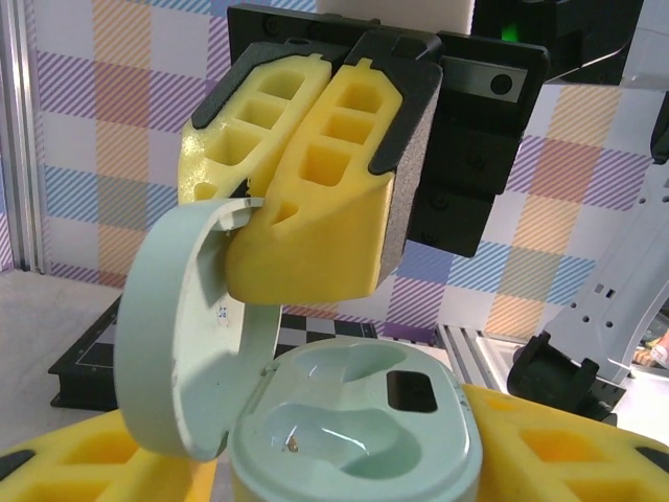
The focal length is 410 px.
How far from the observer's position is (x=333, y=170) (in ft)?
0.292

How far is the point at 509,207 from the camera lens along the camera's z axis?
0.657m

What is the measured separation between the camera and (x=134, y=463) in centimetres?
6.6

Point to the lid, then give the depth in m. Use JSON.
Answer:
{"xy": [167, 335], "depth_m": 0.056}

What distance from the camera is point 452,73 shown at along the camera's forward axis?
0.124m

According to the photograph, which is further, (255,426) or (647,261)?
(647,261)

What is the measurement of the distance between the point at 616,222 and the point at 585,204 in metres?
0.060

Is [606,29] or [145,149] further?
[145,149]

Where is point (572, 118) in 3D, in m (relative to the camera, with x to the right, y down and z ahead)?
(0.365, -0.200, 0.609)

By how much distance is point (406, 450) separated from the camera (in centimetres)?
7.3

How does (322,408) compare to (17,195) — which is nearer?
(322,408)

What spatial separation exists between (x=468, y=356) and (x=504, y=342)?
0.101m

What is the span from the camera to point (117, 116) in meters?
0.652

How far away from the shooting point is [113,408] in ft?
1.374

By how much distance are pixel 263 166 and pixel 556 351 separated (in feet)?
1.253

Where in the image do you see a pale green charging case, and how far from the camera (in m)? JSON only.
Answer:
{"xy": [355, 418], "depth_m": 0.079}

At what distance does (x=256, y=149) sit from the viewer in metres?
0.090

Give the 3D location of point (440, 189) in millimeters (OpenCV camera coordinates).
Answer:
(38, -21, 140)

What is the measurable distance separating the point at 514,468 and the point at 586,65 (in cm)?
20.3
